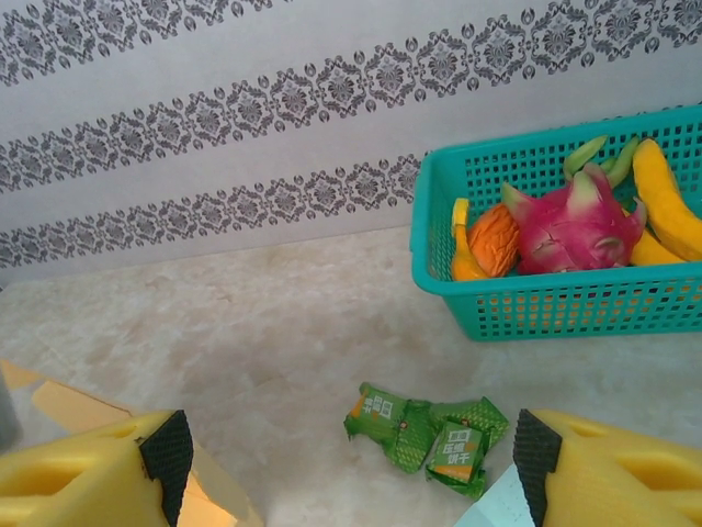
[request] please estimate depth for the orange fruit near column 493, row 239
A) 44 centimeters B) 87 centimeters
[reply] A
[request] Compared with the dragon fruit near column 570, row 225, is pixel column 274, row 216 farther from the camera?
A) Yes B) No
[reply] A
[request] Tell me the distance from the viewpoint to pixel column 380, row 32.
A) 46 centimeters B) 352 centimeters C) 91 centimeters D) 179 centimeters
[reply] A
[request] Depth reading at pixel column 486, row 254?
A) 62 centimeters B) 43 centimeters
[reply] B
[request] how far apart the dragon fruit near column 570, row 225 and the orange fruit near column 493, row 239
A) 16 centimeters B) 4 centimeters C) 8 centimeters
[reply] C
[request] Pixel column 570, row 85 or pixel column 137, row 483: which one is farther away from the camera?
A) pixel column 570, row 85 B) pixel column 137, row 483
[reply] A
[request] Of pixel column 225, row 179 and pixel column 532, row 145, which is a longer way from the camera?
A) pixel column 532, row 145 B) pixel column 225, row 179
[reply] B
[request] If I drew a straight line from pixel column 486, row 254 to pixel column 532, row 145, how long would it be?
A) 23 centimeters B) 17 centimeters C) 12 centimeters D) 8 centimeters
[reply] B
